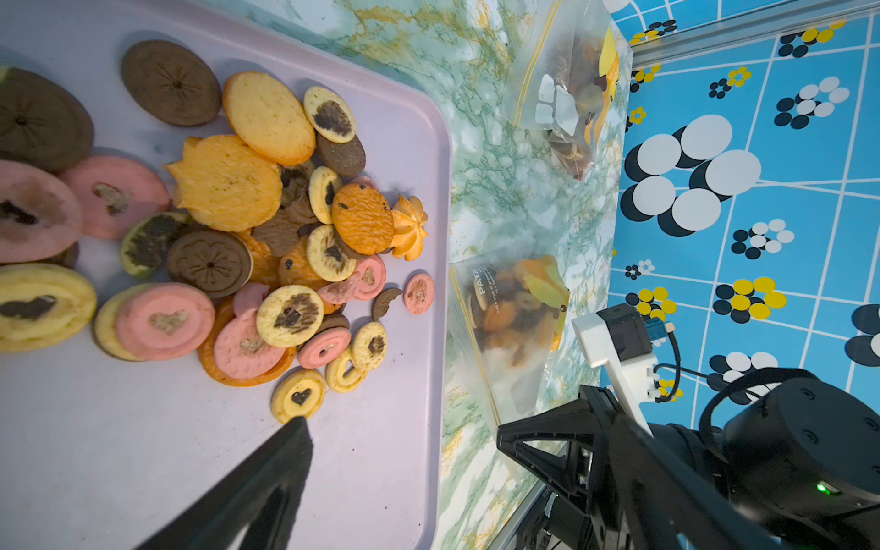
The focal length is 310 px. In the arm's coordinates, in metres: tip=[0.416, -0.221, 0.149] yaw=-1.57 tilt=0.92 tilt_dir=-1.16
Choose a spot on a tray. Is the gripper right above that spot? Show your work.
Tray: at (120, 436)
Where the gripper would land: (298, 340)
Error right in the image ≈ -0.067 m
Error up in the image ≈ -0.028 m
Image right, in the arm's axes = (cos(yaw), sin(yaw)) = (cos(-1.57), sin(-1.57)) = (0.001, -1.000)
Image up, in the arm's axes = (-sin(yaw), cos(yaw)) = (1.000, 0.001)
Move = error right × image right + error up × image up = -0.067 × (0.001, -1.000) + (-0.028) × (1.000, 0.001) = (-0.028, 0.067) m
New position = tip + move = (0.416, -0.221) + (-0.028, 0.067) = (0.388, -0.154) m
Length of the move = √((-0.028)² + 0.067²) = 0.073 m
Lined up (within 0.02 m)? 0.073 ≥ 0.02, so no
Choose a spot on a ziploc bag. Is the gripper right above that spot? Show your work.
Ziploc bag: at (560, 88)
Where the gripper would land: (298, 340)
Error right in the image ≈ 0.297 m
Error up in the image ≈ 0.191 m
Image right, in the arm's axes = (cos(yaw), sin(yaw)) = (cos(-1.57), sin(-1.57)) = (0.001, -1.000)
Image up, in the arm's axes = (-sin(yaw), cos(yaw)) = (1.000, 0.001)
Move = error right × image right + error up × image up = 0.297 × (0.001, -1.000) + 0.191 × (1.000, 0.001) = (0.191, -0.297) m
New position = tip + move = (0.416, -0.221) + (0.191, -0.297) = (0.607, -0.518) m
Length of the move = √(0.191² + (-0.297)²) = 0.353 m
Lined up (within 0.02 m)? 0.353 ≥ 0.02, so no
